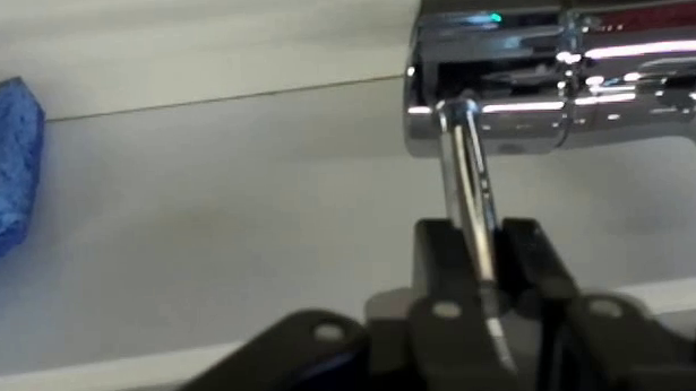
Q: Depth to the short side cylinder at (556, 63), please. Use millimetres.
A: 202 millimeters
Q: Depth to the point at (483, 371), please. Use millimetres.
A: 105 millimeters
Q: Depth to the thin lever at (464, 163), please. Use millimetres.
A: 190 millimeters
Q: Depth to the point at (526, 2), please. Use millimetres.
A: 205 millimeters
Q: Depth to the point at (426, 290), please. Use millimetres.
A: 144 millimeters
Q: Depth to the point at (472, 254), please. Use millimetres.
A: 163 millimeters
Q: Depth reading at the point at (147, 81) in millimetres?
A: 278 millimeters
